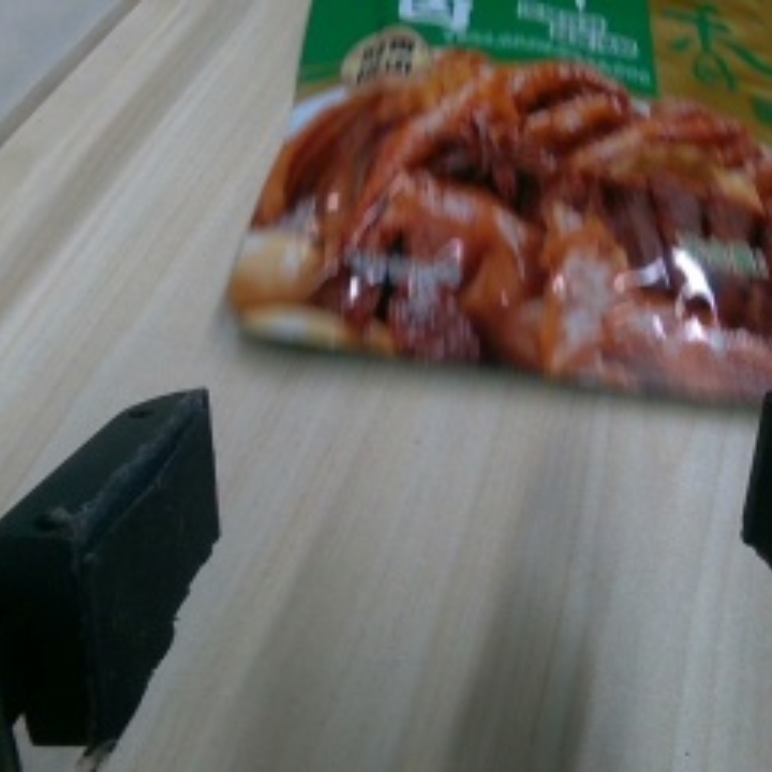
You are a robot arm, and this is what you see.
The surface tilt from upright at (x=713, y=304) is 84°.
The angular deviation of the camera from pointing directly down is 30°.
